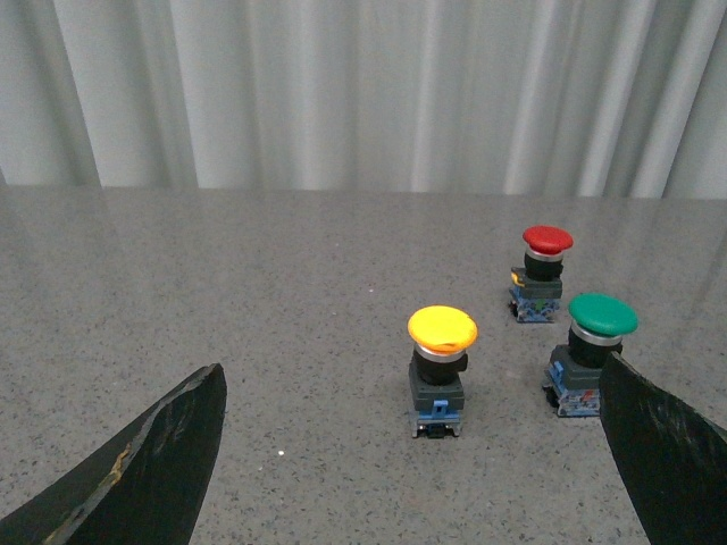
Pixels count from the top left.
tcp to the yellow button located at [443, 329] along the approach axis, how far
12.5 cm
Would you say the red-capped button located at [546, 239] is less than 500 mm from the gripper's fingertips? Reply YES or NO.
YES
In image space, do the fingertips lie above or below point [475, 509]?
above
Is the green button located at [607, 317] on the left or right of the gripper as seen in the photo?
right
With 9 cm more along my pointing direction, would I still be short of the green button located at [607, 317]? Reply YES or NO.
YES
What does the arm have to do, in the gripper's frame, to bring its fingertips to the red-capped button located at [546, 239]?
13.4 cm to the right, 8.2 cm down, 24.2 cm forward
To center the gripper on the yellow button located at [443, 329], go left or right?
right
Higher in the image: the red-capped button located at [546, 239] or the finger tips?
the red-capped button located at [546, 239]
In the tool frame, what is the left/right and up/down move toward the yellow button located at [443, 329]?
3.5 cm to the right, 8.3 cm down
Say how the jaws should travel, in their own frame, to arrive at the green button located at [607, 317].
13.1 cm to the right, 8.2 cm down, 13.5 cm forward
